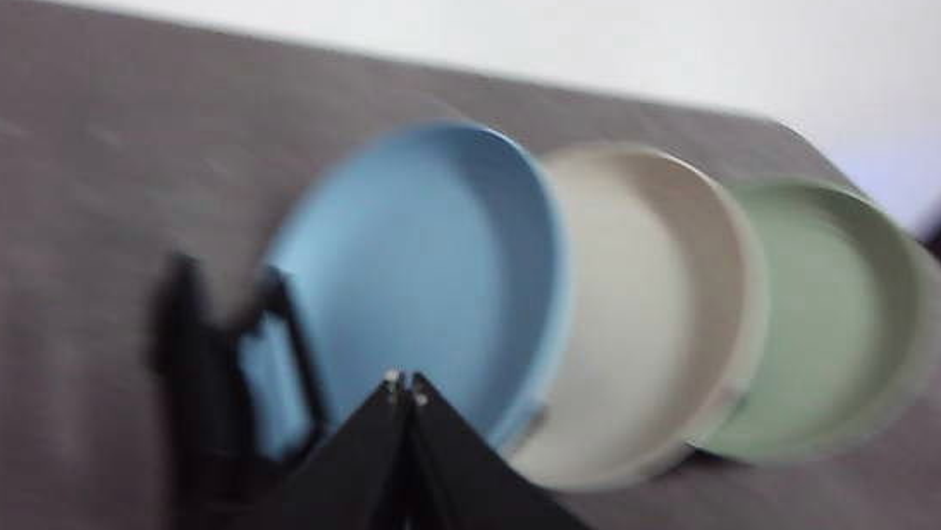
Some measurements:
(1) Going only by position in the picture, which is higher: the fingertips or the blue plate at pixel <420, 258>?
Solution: In the picture, the blue plate at pixel <420, 258> appears higher than the fingertips.
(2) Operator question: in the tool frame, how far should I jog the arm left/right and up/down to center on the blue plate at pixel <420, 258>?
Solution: Move the gripper 0.3 in to the right and 3.2 in down.
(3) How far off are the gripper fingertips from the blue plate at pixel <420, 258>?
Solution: Distance is 11.0 in.
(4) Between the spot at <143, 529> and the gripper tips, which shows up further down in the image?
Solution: The spot at <143, 529> is further down in the image.
